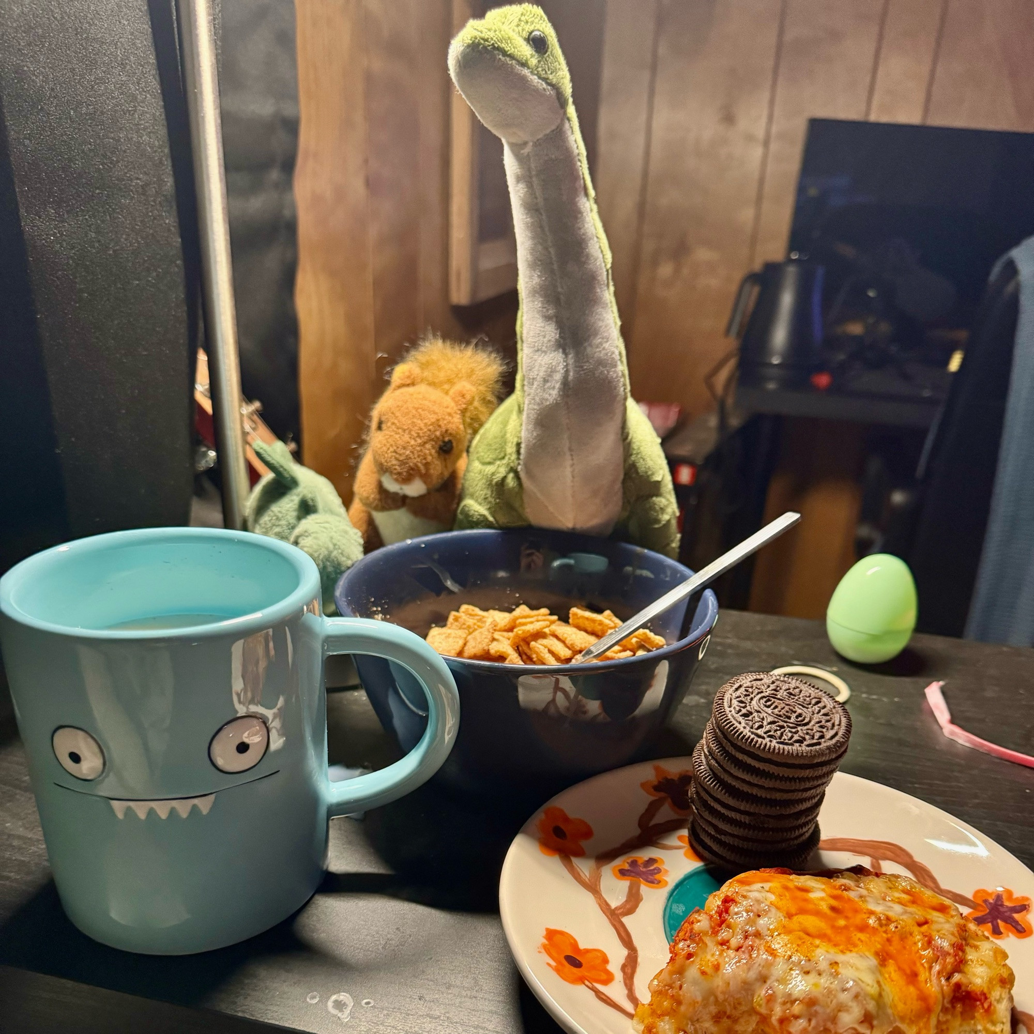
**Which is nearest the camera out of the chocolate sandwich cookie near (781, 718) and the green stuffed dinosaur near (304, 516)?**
It's the chocolate sandwich cookie.

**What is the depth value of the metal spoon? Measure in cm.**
Close to 46.9 cm.

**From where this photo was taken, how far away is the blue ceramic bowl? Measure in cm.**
Its depth is about 41.0 cm.

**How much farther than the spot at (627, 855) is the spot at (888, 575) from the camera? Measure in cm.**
Approximately 14.2 cm.

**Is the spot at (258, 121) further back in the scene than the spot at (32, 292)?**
yep

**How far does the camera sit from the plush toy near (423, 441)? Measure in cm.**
Looks like 52.9 cm.

